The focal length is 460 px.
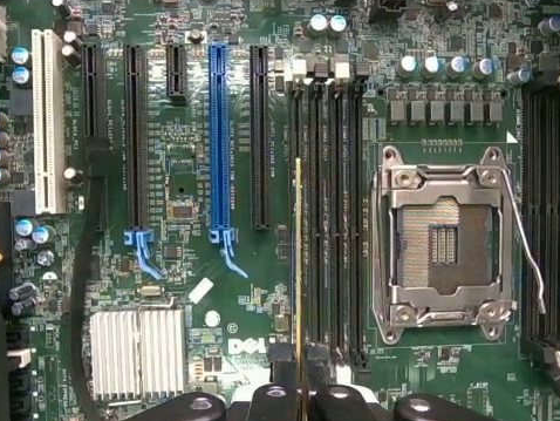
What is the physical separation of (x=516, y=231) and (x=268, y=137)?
0.461ft

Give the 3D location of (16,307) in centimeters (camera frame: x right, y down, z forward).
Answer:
(-12.5, 4.6, 21.3)

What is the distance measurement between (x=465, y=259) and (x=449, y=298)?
0.022 metres

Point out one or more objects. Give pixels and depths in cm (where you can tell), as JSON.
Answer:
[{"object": "ram", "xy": [298, 271]}, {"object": "empty processor socket", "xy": [441, 237], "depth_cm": 24.3}]

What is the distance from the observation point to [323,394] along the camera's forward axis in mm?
110

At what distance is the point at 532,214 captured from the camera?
0.245 m

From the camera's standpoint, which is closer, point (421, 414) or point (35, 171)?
point (421, 414)

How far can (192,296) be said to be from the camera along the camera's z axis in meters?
0.232

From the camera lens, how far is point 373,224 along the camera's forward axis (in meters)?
0.239

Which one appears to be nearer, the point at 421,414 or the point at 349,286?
the point at 421,414

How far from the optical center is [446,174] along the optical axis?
0.241 meters

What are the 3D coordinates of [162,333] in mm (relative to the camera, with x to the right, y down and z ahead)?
(-58, 61, 226)

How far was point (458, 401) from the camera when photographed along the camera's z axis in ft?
0.812

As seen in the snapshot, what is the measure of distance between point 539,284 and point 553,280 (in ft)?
0.098

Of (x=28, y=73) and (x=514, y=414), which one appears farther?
(x=514, y=414)

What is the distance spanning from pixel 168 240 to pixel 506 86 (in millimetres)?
195

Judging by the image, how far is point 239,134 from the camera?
0.234 meters

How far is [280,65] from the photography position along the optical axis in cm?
23.4
